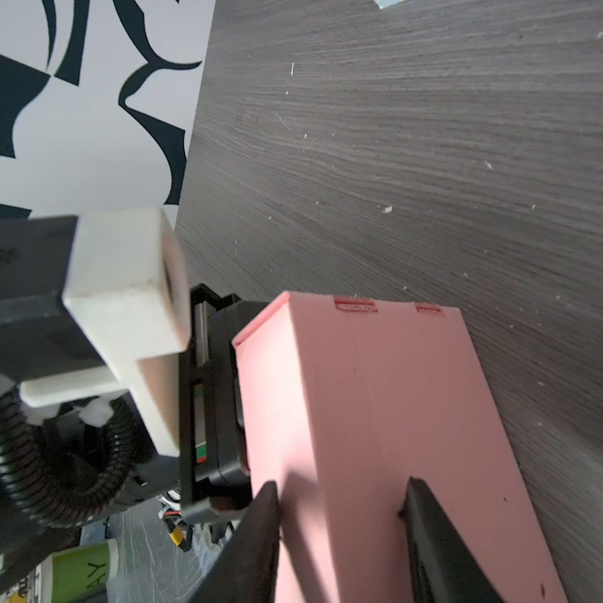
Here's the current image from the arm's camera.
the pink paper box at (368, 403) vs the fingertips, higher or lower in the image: higher
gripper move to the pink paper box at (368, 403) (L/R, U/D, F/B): 0.8cm to the right, then 1.7cm up, then 1.6cm forward
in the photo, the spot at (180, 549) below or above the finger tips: below
